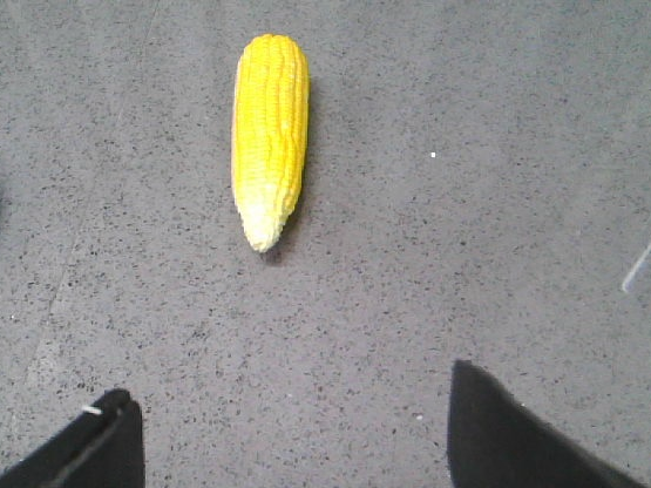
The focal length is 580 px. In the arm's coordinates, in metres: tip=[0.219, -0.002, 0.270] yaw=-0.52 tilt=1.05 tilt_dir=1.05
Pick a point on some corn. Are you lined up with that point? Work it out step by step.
Corn: at (272, 85)
Spot straight below the gripper: below the image
Error right in the image ~ -0.015 m
Error up in the image ~ 0.281 m
Image right, in the arm's axes = (cos(yaw), sin(yaw)) = (cos(-0.52), sin(-0.52)) = (0.868, -0.497)
Image up, in the arm's axes = (-sin(yaw), cos(yaw)) = (0.497, 0.868)
Move = error right * image right + error up * image up = -0.015 * (0.868, -0.497) + 0.281 * (0.497, 0.868) = (0.127, 0.251) m
Goal = tip + move = (0.219, -0.002) + (0.127, 0.251) = (0.346, 0.249) m
Distance to move = sqrt(0.127**2 + 0.251**2) = 0.281 m
Lined up (within 0.02 m)? 0.281 >= 0.02, so no
